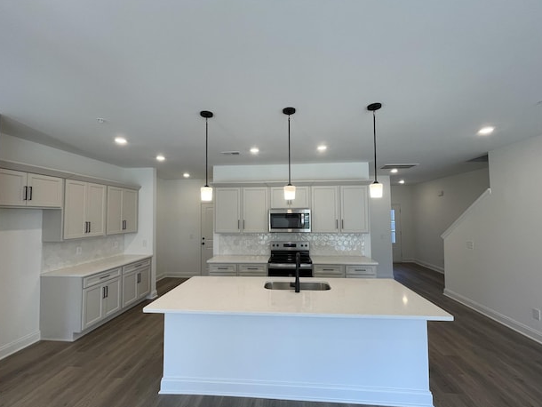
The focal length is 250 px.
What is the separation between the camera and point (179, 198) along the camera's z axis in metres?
6.62

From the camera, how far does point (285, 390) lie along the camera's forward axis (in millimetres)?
2191

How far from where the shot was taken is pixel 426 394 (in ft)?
6.82

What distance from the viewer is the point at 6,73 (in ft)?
5.84

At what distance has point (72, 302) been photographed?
3.29 m

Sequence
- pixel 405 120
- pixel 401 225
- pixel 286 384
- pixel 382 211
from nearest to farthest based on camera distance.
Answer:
pixel 286 384, pixel 405 120, pixel 382 211, pixel 401 225

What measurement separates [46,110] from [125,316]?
3.21m

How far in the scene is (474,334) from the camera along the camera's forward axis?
3.30 meters

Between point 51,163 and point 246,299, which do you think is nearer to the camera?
point 246,299

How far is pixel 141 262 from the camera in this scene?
4.58 meters

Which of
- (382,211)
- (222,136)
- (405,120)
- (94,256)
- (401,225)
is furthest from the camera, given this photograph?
(401,225)

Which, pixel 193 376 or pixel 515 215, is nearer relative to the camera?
pixel 193 376

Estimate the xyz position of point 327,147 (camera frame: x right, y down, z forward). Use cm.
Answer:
(81, -81, 358)

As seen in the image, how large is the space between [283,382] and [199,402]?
0.76m

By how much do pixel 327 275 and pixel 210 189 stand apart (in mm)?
2442

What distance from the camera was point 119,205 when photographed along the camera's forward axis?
4.45m

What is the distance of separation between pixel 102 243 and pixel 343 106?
4.57 meters

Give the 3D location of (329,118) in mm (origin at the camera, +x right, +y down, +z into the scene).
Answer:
(605, -879, 2585)

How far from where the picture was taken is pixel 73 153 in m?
3.88

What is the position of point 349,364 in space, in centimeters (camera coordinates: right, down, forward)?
(70, 143, 217)

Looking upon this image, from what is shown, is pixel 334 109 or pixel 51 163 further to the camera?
pixel 51 163

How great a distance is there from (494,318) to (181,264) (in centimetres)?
646

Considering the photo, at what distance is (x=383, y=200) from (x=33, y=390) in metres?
6.64
